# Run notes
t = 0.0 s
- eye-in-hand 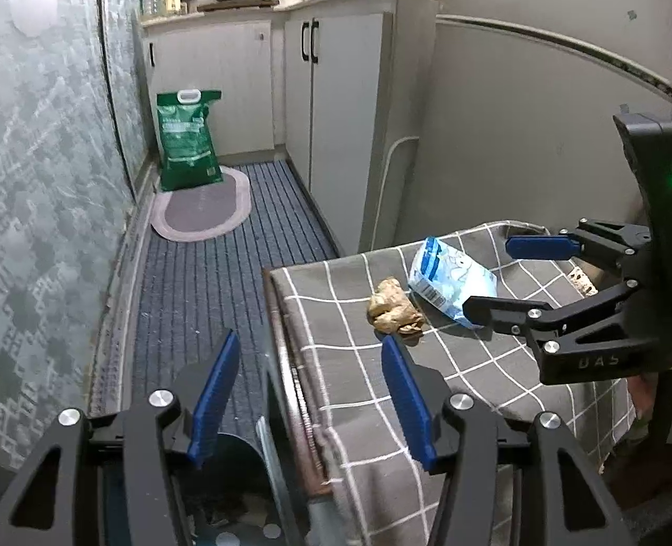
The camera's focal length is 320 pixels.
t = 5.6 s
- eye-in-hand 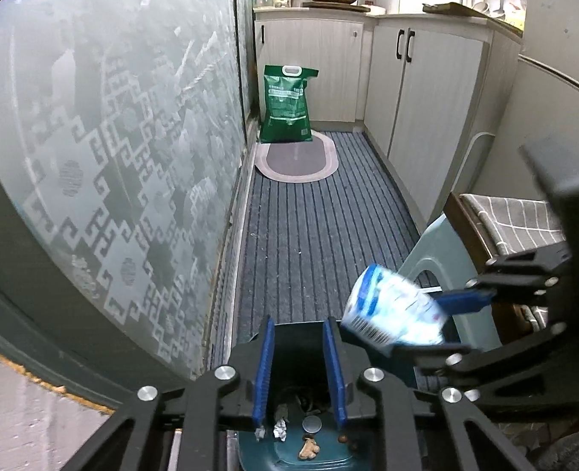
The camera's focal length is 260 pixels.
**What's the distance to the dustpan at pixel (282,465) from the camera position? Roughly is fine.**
~38 cm

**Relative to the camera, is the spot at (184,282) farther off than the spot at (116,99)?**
yes

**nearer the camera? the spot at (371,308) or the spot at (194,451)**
the spot at (194,451)

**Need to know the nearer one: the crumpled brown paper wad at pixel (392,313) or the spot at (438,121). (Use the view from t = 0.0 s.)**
the crumpled brown paper wad at pixel (392,313)

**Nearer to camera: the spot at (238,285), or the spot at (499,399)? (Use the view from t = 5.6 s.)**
the spot at (499,399)

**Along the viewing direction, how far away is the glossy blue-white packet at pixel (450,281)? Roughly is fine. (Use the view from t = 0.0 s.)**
~24 cm

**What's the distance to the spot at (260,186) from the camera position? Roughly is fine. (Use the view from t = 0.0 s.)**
~127 cm

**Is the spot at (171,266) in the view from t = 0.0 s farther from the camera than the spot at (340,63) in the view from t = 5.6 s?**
no

